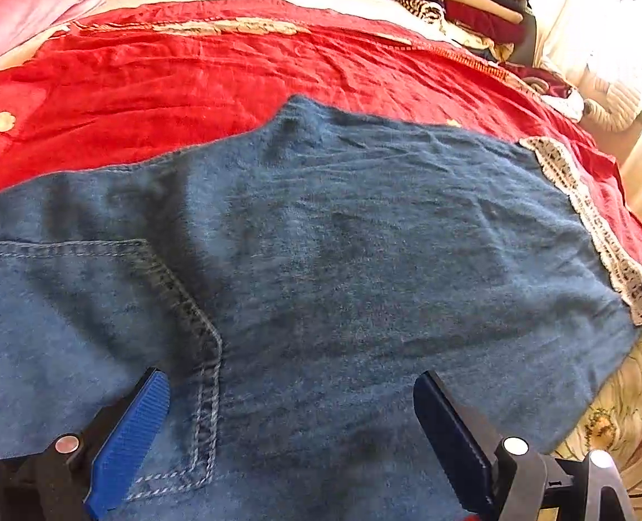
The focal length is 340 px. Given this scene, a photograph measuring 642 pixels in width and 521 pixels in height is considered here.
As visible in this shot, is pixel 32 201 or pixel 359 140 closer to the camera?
pixel 32 201

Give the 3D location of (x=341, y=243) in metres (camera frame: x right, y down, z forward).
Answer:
(0.009, -0.007, 0.145)

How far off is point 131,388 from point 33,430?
0.038 metres

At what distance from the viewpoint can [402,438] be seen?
0.109 meters

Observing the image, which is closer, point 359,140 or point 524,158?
point 359,140

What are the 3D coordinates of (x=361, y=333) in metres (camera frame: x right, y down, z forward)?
(0.015, 0.028, 0.128)

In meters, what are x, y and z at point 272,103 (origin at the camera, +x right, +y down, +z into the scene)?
(-0.033, -0.116, 0.231)

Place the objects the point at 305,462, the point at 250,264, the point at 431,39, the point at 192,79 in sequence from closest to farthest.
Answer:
the point at 305,462 → the point at 250,264 → the point at 192,79 → the point at 431,39

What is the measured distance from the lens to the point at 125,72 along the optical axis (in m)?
0.218

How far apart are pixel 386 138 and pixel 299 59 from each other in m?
0.174

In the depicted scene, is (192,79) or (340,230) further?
(192,79)

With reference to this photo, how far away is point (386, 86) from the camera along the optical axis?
0.304m

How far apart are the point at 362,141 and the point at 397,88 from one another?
170 millimetres

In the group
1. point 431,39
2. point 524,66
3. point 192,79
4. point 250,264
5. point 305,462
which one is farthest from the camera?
point 524,66

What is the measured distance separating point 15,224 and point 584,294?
12.19 inches

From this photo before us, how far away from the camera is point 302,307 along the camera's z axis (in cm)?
12.7

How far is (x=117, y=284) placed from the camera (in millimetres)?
108

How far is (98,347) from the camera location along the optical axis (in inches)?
3.72

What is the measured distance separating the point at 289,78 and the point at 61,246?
0.759 ft

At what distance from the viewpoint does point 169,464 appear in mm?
83

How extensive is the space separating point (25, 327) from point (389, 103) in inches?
11.91

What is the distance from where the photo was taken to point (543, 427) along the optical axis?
11.9cm

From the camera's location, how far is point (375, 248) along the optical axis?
0.482 feet
